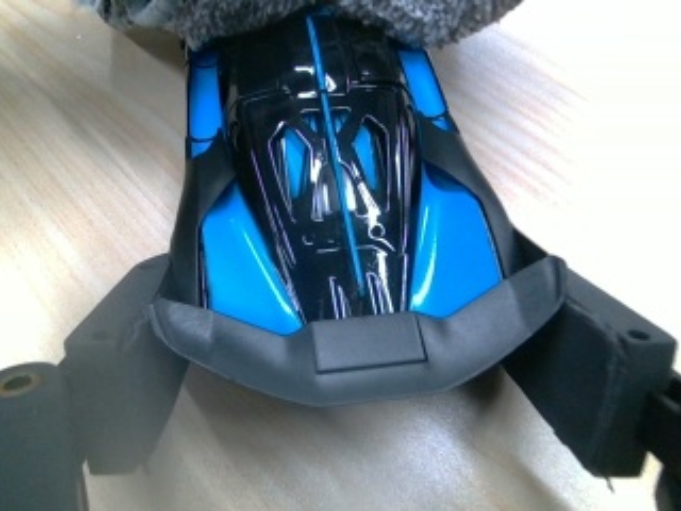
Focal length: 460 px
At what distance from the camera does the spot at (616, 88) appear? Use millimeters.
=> 155 mm.
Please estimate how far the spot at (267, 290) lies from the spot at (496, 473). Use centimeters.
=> 5.9 cm.
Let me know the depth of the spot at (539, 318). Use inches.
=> 2.6 in.
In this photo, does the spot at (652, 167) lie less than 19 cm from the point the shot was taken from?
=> Yes.
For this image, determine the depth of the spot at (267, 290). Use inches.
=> 3.2 in.
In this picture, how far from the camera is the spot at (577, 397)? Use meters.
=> 0.071 m.
